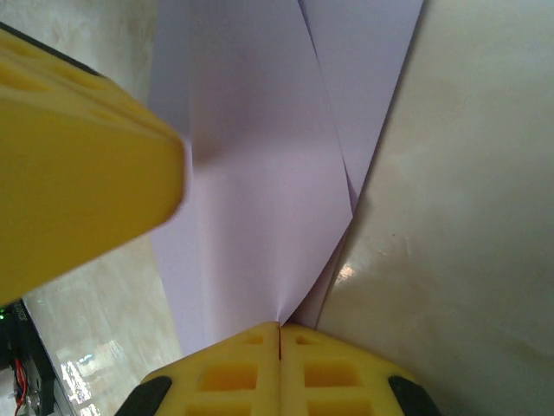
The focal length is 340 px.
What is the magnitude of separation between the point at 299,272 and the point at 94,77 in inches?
2.65

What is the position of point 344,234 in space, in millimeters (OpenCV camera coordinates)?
(15, 5, 78)

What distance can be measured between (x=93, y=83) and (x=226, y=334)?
8.2cm

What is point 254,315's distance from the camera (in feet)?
0.332

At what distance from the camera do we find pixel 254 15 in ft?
0.283

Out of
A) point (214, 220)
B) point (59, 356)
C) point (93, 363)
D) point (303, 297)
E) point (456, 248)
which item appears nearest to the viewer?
point (456, 248)

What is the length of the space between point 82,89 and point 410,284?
77 mm

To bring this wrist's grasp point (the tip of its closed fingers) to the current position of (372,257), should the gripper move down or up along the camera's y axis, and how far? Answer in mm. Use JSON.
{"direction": "up", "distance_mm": 25}

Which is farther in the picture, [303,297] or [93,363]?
[93,363]

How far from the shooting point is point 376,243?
0.073 metres

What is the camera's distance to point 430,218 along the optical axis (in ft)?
0.211

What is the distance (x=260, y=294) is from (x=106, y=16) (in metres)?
0.138

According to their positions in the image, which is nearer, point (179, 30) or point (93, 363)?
point (179, 30)

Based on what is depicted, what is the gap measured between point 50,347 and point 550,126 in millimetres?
364

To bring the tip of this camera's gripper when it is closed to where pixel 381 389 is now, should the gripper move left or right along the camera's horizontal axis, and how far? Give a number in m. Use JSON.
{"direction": "right", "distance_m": 0.018}

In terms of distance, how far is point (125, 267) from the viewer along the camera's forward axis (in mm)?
163

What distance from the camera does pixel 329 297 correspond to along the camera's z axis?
0.083m

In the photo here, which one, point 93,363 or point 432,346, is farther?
point 93,363

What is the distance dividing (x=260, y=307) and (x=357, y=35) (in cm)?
7.4

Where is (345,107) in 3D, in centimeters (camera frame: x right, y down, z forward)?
(1.5, -2.3, 7.4)

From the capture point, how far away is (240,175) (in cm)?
9.7

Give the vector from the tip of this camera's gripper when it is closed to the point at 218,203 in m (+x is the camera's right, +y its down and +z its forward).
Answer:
(-0.019, -0.038, 0.012)

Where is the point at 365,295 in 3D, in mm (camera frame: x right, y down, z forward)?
(20, 19, 76)

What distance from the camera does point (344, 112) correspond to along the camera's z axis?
0.074 metres

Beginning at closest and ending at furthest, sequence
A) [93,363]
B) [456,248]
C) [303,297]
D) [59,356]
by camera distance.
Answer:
[456,248] < [303,297] < [93,363] < [59,356]

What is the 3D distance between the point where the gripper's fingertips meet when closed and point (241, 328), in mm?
17

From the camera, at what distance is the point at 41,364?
308 millimetres
